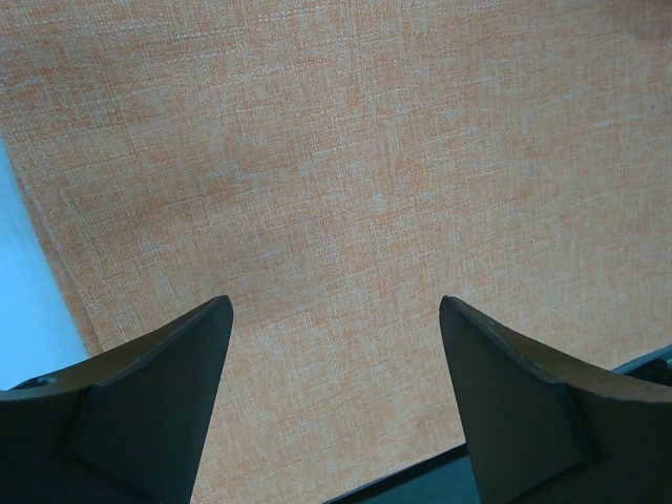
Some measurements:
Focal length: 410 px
depth reading for the surface at (61,172) = 19 cm
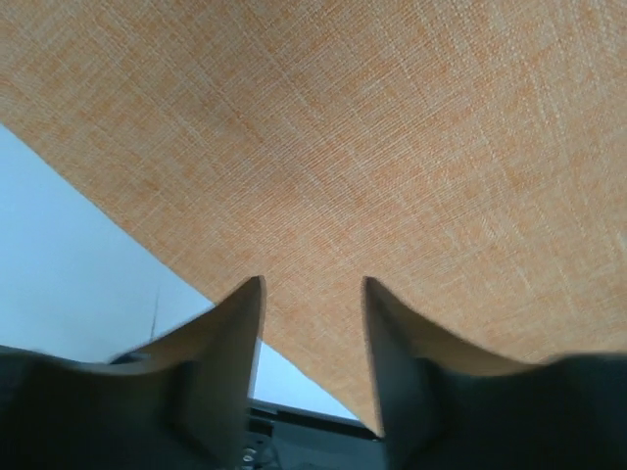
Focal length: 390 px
depth reading for the surface at (572,269) = 22 cm
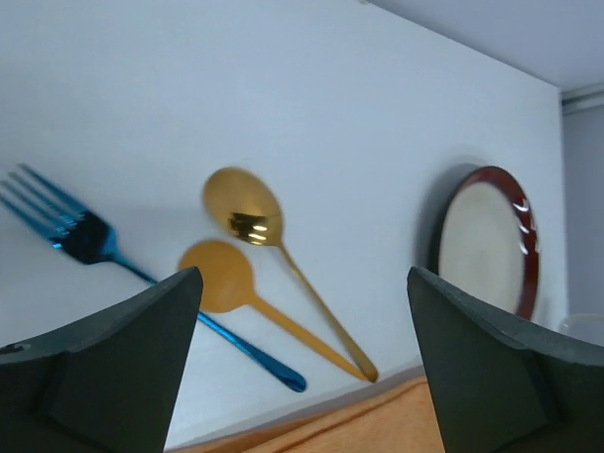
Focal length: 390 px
depth reading for the surface at (368,432) = 28 cm
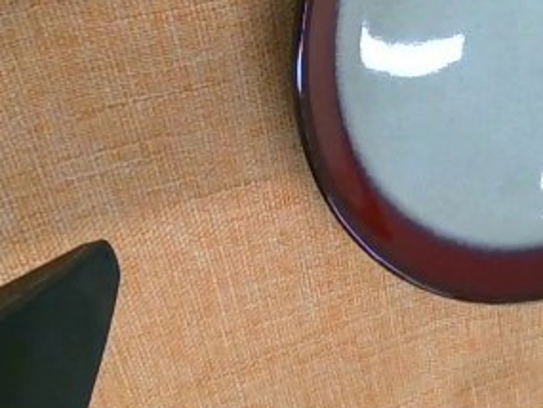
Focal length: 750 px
depth reading for the surface at (71,376) = 13 cm
